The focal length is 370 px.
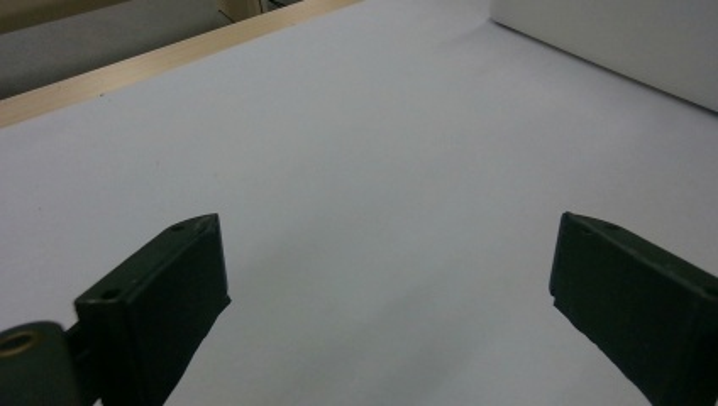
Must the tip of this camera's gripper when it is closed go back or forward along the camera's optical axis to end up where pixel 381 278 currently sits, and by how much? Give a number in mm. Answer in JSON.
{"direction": "forward", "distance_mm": 89}

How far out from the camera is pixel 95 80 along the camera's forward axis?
0.370 metres

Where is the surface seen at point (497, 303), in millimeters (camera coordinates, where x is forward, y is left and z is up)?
(192, -72, -53)

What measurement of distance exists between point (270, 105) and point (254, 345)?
202 mm

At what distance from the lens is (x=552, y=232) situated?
8.71 inches

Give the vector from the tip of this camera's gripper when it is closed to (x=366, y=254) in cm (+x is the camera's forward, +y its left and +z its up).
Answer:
(10.0, 0.5, -2.2)

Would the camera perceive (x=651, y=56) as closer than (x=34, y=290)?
No

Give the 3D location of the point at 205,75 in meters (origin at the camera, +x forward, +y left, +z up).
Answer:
(0.345, 0.145, 0.121)

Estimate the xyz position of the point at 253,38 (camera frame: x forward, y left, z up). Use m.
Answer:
(0.425, 0.123, 0.192)

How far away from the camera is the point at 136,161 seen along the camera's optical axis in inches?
10.50

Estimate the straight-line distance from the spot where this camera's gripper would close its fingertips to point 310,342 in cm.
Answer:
9.6

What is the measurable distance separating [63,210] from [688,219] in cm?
39.5

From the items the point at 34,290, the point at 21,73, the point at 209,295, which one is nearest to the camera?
the point at 209,295

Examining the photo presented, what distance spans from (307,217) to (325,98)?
13.0 centimetres

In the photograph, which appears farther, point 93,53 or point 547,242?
point 93,53

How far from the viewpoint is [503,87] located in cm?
32.3

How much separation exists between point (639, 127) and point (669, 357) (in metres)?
0.282

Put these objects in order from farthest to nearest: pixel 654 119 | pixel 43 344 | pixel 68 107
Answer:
pixel 68 107
pixel 654 119
pixel 43 344

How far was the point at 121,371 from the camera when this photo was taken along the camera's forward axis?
61mm

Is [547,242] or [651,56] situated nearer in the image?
[547,242]

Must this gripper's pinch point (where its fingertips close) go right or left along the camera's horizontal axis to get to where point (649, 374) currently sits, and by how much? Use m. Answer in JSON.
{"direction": "right", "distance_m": 0.046}

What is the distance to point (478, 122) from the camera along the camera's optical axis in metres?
0.291

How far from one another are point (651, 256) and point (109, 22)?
256.9 cm

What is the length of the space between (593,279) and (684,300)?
0.020 metres

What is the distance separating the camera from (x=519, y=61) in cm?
34.9

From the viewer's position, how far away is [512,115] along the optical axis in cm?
29.6

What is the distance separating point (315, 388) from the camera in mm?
167
